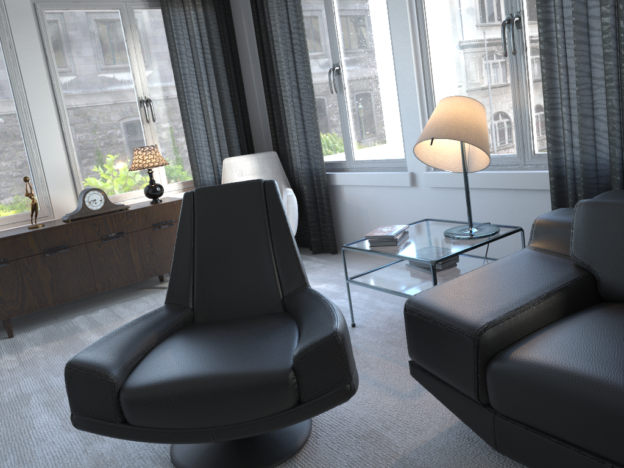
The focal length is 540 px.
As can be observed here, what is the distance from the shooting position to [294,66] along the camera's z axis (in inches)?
154

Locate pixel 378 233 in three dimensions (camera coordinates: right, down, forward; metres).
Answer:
(0.31, 0.10, 2.50)

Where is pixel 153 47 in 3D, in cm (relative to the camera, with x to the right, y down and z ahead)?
(-120, -125, 410)

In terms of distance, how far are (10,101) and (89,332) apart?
65.4 inches

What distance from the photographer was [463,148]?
2.34m

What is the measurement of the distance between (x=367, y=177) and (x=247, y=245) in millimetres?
1772

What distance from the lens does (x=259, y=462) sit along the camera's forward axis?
5.33ft

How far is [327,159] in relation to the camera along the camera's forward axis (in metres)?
4.14

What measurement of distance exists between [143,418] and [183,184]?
2920 millimetres

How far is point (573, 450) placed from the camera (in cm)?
128

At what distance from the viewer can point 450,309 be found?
1.56m

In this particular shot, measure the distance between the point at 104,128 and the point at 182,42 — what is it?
86 centimetres

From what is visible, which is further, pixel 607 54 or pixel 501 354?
pixel 607 54

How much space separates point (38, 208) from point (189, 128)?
1199 mm

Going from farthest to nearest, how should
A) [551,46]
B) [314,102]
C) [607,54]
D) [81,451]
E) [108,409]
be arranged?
[314,102] > [551,46] > [607,54] > [81,451] > [108,409]

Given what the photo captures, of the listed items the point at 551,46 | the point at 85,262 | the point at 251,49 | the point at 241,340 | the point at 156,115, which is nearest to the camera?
the point at 241,340

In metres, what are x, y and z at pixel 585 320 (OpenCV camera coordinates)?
(0.77, 0.30, 1.51)

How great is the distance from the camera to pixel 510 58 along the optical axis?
266 cm

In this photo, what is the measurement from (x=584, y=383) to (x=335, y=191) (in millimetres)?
2924

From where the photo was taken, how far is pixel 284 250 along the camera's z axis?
2.01m

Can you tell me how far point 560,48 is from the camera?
7.52ft

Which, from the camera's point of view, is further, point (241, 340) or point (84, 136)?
point (84, 136)

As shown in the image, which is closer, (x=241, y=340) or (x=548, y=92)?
(x=241, y=340)
